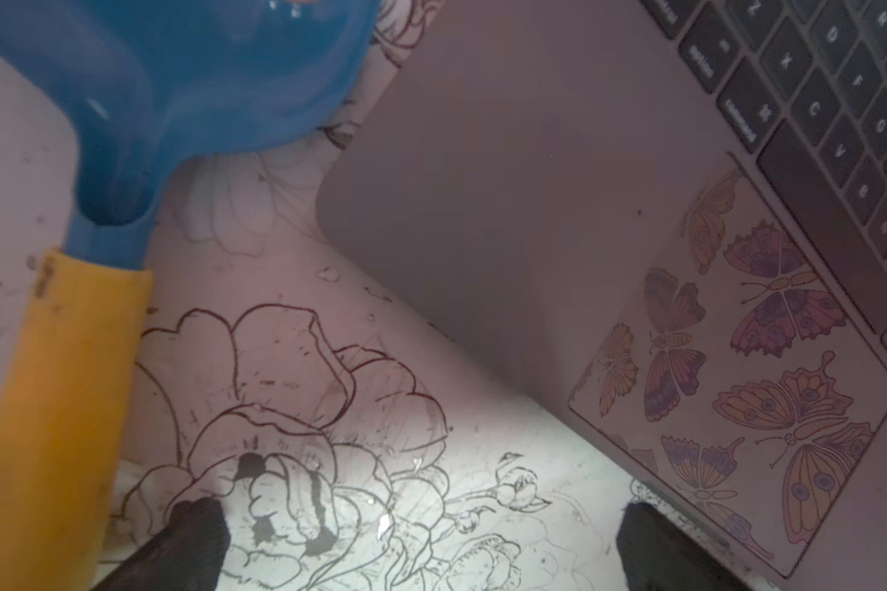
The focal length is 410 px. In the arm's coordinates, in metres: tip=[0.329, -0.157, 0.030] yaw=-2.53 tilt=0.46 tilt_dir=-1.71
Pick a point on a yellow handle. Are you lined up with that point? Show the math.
Yellow handle: pixel (52, 379)
Spot straight below the gripper: (402, 475)
Error right in the picture ≈ -0.069 m
Error up in the picture ≈ 0.040 m
Picture right, in the arm's axes = (cos(yaw), sin(yaw)) = (cos(-2.53), sin(-2.53)) = (-0.819, -0.574)
Picture up, in the arm's axes = (-sin(yaw), cos(yaw)) = (0.574, -0.819)
Move = error right × picture right + error up × picture up = -0.069 × (-0.819, -0.574) + 0.040 × (0.574, -0.819) = (0.079, 0.007) m
New position = tip + move = (0.329, -0.157) + (0.079, 0.007) = (0.408, -0.150) m
Length of the move = √(0.079² + 0.007²) = 0.079 m
Lined up (within 0.02 m)? 0.079 ≥ 0.02, so no
